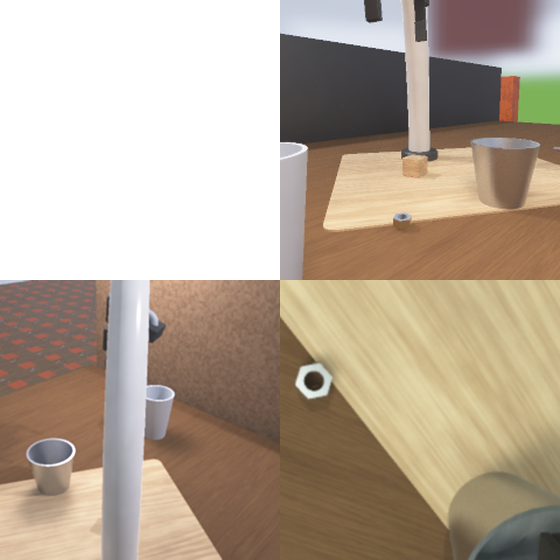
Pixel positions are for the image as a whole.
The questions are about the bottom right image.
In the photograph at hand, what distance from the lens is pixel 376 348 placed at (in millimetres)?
296

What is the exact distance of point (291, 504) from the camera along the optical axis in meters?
0.31

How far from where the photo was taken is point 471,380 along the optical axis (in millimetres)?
312

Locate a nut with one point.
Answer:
(307,388)

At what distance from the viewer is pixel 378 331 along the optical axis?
294mm

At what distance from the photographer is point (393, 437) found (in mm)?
312

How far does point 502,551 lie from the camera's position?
1.131ft

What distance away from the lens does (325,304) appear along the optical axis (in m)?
0.28

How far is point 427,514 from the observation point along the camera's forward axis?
33.4 centimetres
